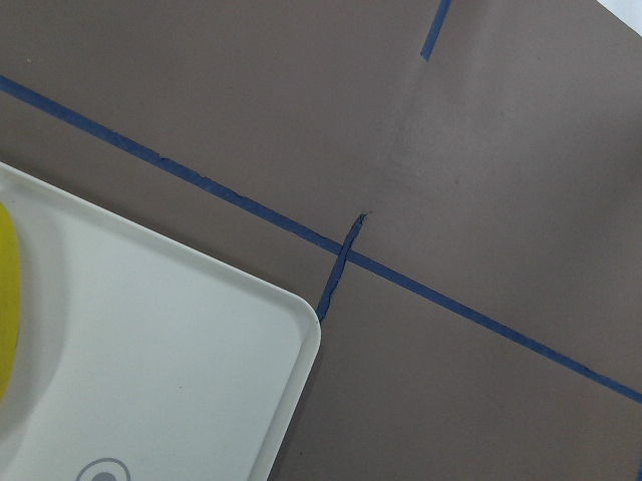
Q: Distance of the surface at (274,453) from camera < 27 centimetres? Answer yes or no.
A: no
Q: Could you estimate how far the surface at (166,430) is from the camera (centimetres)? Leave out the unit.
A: 33.6
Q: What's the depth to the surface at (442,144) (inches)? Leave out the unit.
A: 17.4
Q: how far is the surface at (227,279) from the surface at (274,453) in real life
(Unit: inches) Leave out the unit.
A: 5.5
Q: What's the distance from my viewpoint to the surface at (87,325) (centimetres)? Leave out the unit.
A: 32.6
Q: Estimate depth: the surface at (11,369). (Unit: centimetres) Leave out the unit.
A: 30.2
